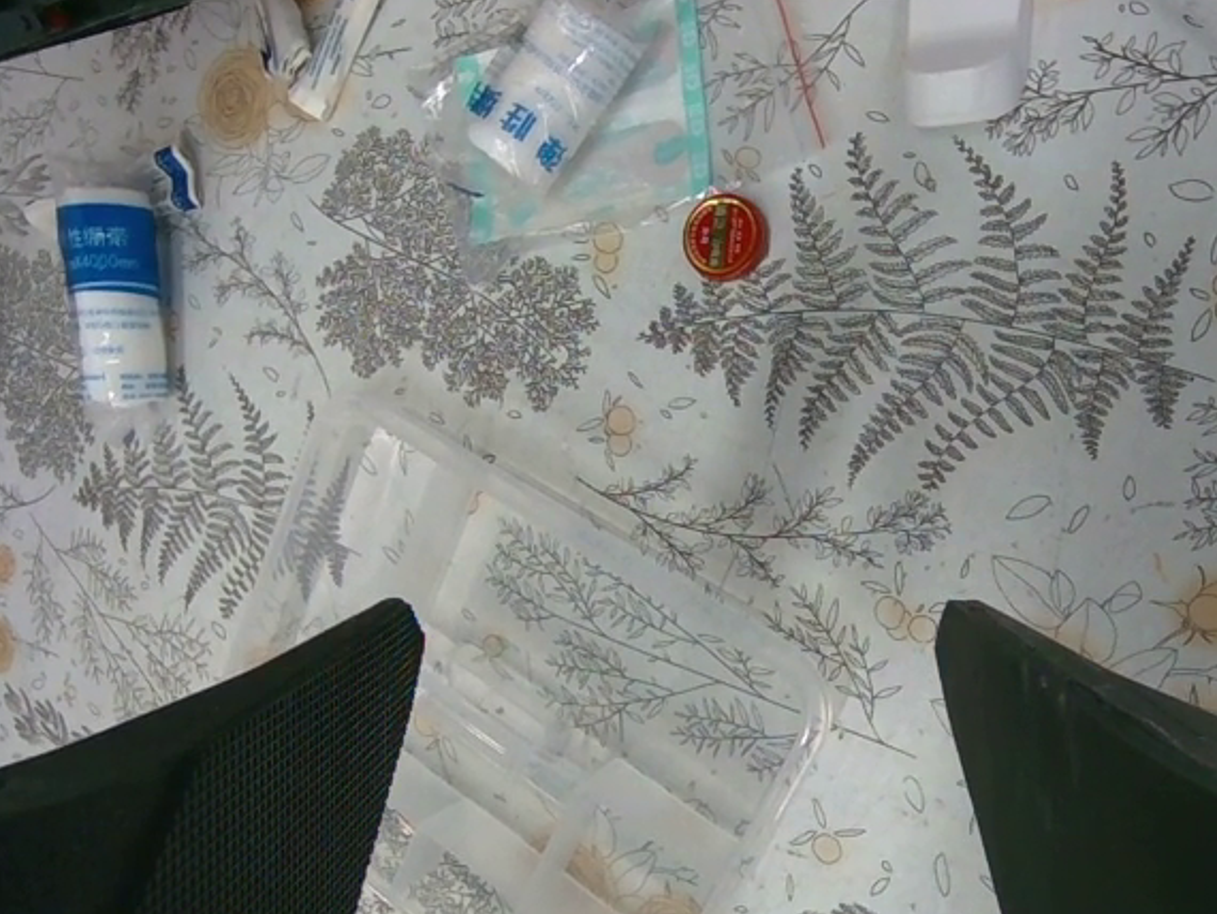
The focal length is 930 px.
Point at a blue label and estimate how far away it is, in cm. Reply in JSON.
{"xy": [105, 235], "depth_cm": 35.1}
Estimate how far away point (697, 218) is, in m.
0.284
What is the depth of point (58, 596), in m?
0.420
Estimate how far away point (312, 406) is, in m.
0.356
